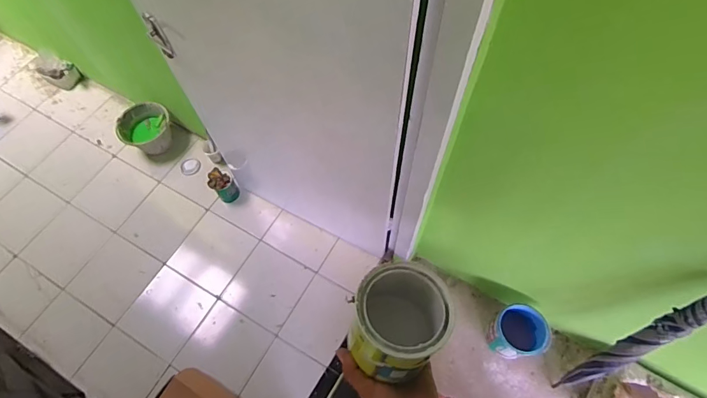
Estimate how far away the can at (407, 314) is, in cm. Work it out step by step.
Edges: (400, 260), (400, 382)
True size: about 14.0 cm
Size in the image = 382 - 260 = 122 px
Focal length: about 400 px
Depth = focal length * true size / size in the image = 400 * 14.0 / 122 = 45.9 cm
